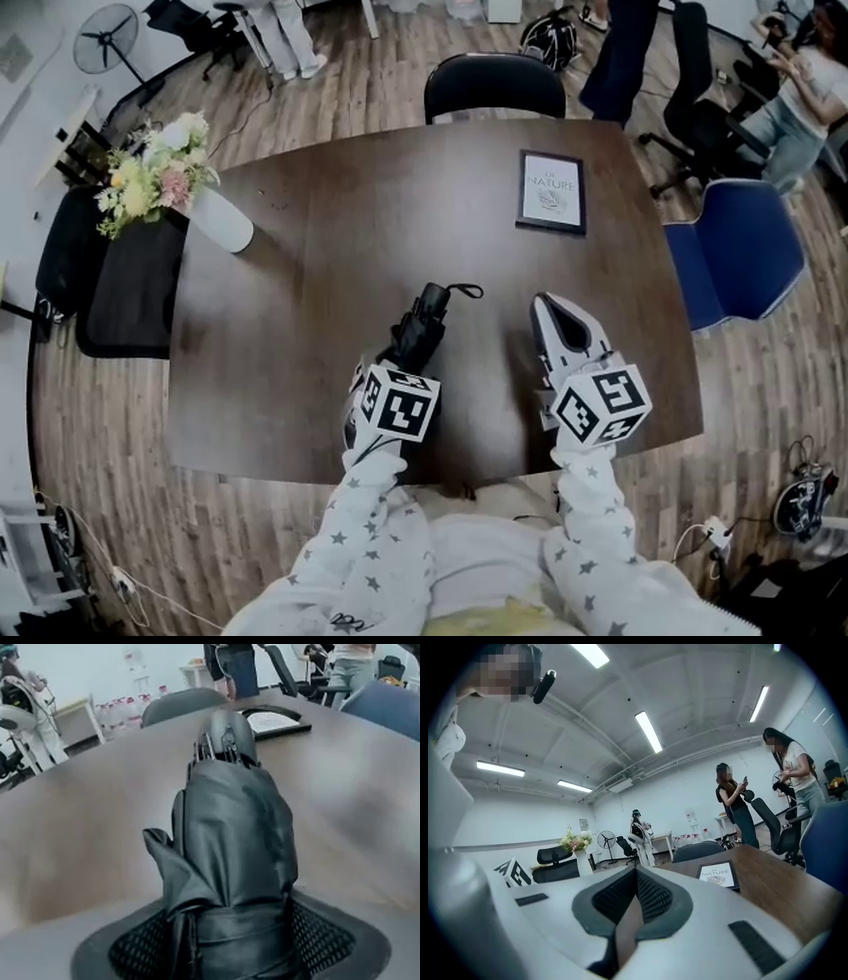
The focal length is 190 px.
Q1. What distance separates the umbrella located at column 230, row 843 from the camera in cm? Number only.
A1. 8.8

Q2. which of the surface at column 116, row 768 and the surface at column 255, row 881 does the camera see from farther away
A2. surface at column 116, row 768

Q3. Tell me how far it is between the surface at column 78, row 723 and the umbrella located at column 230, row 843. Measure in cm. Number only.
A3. 326.9

